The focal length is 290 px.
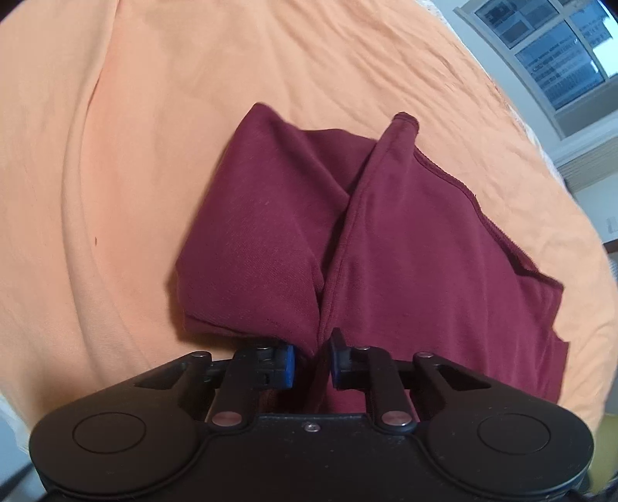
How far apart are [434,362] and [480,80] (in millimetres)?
610

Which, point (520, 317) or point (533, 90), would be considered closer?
point (520, 317)

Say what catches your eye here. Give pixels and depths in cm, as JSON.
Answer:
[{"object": "dark red garment", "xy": [405, 247], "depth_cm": 19.5}, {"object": "orange bedsheet", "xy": [116, 154], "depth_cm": 14.3}]

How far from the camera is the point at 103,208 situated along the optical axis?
0.435ft

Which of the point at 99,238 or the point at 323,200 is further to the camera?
the point at 323,200

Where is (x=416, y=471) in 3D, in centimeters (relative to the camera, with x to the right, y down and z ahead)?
(2.0, 3.9, 4.4)

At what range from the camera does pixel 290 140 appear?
0.553ft

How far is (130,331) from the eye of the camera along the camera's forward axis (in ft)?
0.41

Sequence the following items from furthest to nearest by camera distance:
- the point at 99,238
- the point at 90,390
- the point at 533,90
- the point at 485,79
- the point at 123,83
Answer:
the point at 533,90 > the point at 485,79 > the point at 123,83 > the point at 99,238 > the point at 90,390

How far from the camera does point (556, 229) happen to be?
46.8cm

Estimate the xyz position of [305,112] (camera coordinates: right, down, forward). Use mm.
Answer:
(-8, -136, 229)

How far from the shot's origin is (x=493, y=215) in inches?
12.78

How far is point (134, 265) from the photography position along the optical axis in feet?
0.45

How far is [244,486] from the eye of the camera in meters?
0.04

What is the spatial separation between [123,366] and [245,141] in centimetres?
13.8

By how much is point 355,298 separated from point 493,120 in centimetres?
51.3

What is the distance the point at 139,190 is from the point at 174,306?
73 millimetres

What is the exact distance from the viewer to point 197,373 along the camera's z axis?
0.08 m
